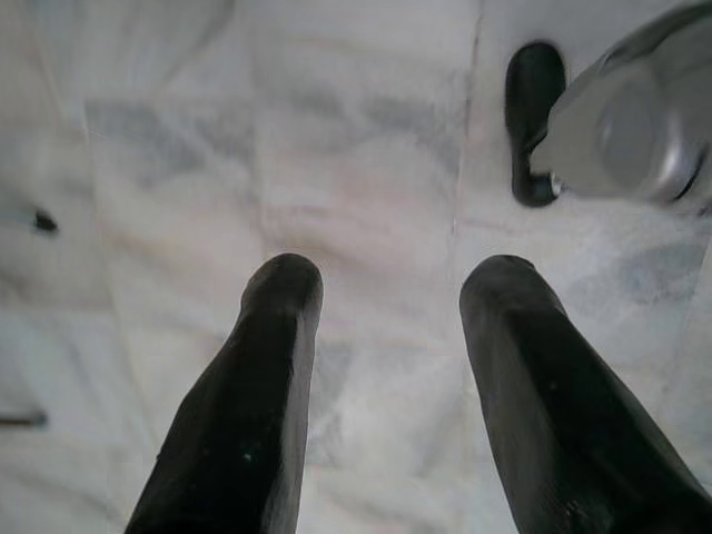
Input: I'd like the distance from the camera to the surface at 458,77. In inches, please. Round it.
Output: Somewhere near 21 in.
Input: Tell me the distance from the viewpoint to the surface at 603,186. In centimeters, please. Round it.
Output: Around 26 cm.
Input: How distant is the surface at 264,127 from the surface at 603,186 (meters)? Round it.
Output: approx 0.45 m
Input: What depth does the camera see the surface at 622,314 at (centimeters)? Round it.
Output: Maybe 60 cm.
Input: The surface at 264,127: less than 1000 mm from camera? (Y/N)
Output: Y
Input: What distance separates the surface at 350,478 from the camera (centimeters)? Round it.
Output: 76 cm from the camera.
